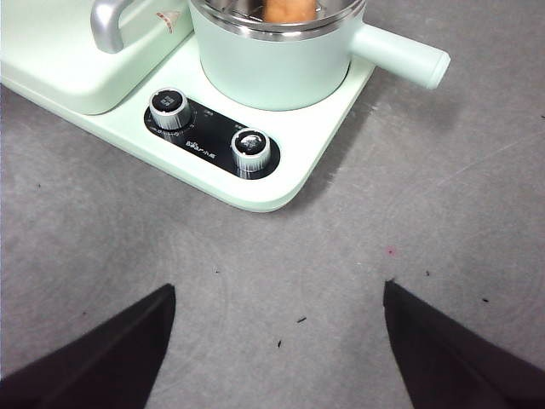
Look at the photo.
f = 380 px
Question: What vertical offset, in the gripper frame, lies between the pot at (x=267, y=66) and the gripper's approach axis?
Answer: 2.5 in up

Question: What vertical offset, in the gripper frame, lies between the lid at (x=54, y=60) and the gripper's approach axis?
Answer: 2.6 in up

Question: What vertical offset, in the gripper frame, lies between the orange-brown potato and the gripper's approach axis?
Answer: 4.1 in up

Question: Is the tool tip left of the lid at (x=54, y=60)?
Answer: no

Question: camera to the orange-brown potato distance pls
Answer: 12.6 in

